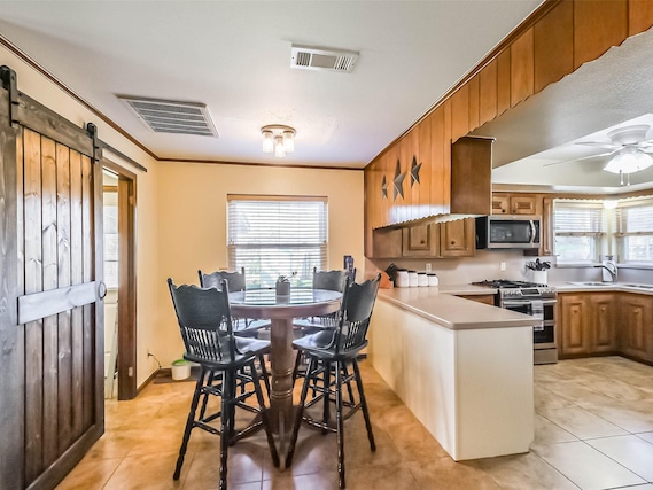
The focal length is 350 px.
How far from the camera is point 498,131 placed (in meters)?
2.07

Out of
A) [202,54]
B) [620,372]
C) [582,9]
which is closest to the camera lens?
[582,9]

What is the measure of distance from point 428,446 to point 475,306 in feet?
3.43

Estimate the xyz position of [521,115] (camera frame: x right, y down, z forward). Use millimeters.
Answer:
(1078, -715, 1858)

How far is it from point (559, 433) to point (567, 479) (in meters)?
0.56

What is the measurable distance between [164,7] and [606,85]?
2018 mm

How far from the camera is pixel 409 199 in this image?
2.88 m

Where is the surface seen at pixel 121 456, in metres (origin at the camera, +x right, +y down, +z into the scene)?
(-1.33, 1.37, 2.31)

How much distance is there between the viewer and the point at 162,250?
12.9ft

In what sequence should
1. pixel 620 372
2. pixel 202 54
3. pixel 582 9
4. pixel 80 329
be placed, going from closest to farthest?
pixel 582 9 < pixel 202 54 < pixel 80 329 < pixel 620 372

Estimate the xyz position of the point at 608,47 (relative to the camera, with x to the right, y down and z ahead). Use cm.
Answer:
(97, -67, 114)

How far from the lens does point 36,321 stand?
192cm

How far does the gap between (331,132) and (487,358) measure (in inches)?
83.3

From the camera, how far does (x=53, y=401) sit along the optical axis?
207cm

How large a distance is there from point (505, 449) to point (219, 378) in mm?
2492

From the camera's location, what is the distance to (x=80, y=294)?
2.32m

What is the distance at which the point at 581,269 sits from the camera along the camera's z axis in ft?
14.9

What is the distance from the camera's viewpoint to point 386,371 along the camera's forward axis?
3.42 metres

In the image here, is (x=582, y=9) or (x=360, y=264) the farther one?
(x=360, y=264)

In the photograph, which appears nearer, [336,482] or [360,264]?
[336,482]

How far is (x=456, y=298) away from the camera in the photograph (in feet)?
9.92

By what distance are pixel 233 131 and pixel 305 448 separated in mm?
2501

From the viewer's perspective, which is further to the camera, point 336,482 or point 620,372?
point 620,372
